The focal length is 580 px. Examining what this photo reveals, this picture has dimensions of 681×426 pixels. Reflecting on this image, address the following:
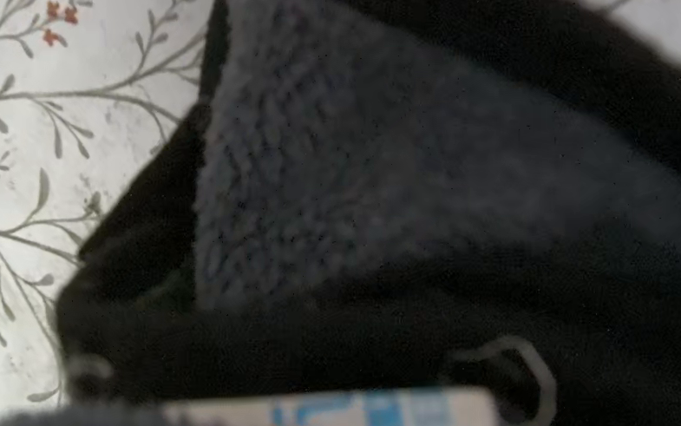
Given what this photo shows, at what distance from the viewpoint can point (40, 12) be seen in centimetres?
15.0

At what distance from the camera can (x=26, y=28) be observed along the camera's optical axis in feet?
0.50

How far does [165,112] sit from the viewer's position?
0.482ft

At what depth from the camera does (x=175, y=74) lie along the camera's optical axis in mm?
145

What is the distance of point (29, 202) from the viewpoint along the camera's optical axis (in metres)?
0.16

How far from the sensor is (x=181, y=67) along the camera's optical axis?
0.472 feet

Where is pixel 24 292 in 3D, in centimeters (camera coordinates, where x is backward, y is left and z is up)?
(-16.8, 9.9, -2.3)

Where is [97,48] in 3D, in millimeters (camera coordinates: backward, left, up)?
(-148, 63, 39)

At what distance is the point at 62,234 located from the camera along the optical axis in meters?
0.16

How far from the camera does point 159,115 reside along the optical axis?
0.15 metres

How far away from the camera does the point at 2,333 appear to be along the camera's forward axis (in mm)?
174
